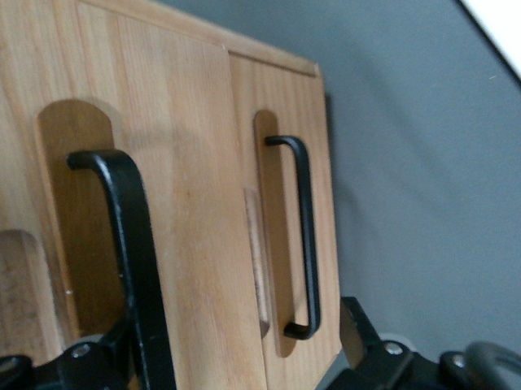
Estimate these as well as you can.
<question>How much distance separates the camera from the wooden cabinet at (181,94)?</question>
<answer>Roughly 17.0 cm</answer>
